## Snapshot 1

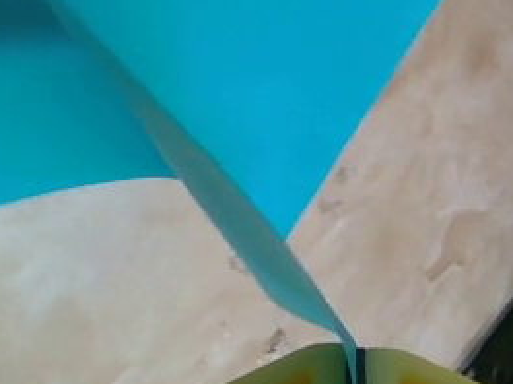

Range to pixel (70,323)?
17.1 cm.

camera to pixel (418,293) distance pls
29.8 cm.

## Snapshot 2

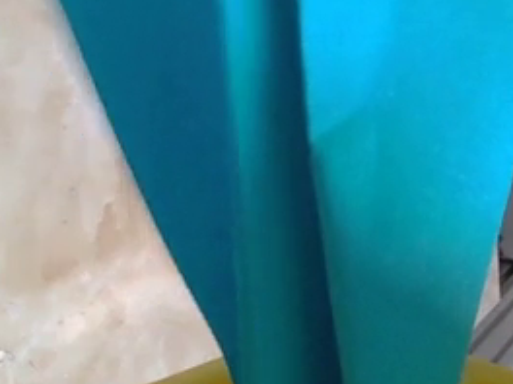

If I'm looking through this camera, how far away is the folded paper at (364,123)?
6.0 cm.

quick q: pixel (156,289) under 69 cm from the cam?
Yes.

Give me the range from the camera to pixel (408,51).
6.2 cm.

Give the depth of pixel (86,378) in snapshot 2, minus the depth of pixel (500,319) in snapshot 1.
-10.0 cm.

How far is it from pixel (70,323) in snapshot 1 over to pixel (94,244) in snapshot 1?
1.7 cm.

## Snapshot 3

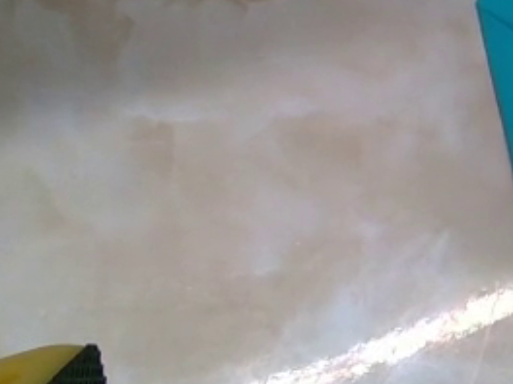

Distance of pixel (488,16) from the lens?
19.5 cm.

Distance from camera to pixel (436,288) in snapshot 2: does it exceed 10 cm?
No.

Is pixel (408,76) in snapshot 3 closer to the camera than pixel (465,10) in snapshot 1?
Yes.

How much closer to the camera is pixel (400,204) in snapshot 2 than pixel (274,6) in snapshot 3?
12.1 cm.

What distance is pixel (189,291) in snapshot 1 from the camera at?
19.6 cm.

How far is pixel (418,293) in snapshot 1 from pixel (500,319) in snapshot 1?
10.6 cm.

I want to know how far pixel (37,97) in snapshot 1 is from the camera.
14.7 cm.

